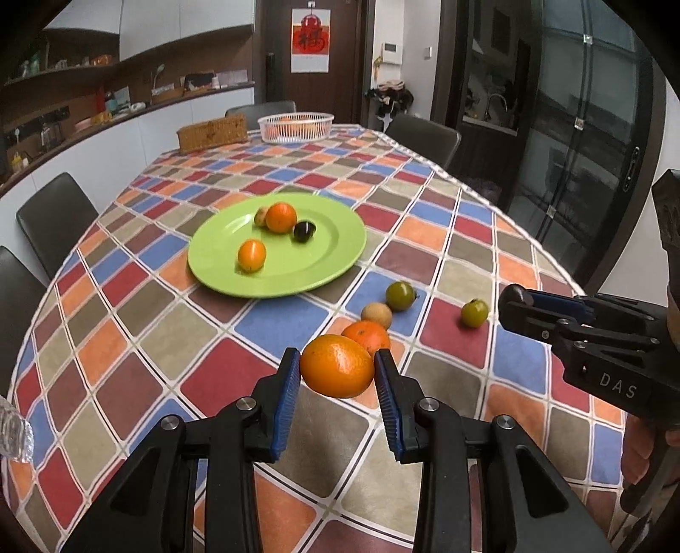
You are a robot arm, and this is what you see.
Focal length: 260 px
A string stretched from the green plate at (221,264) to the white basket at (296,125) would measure 0.635 metres.
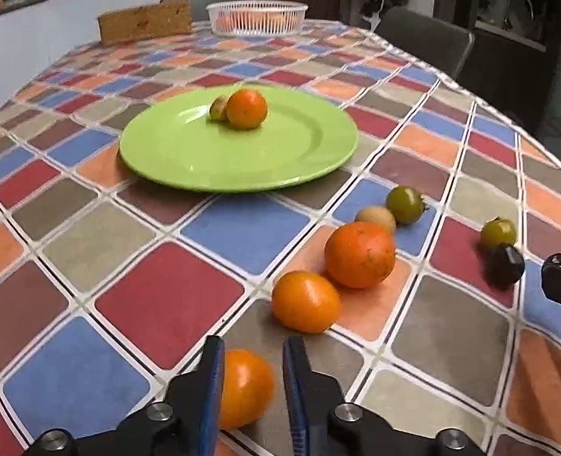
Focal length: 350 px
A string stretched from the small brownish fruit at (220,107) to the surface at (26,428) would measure 0.317 metres.
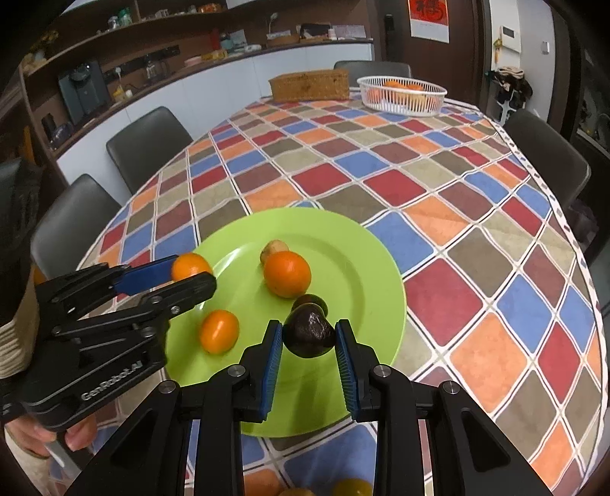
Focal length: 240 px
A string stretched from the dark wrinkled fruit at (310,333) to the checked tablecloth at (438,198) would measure 0.258 metres.
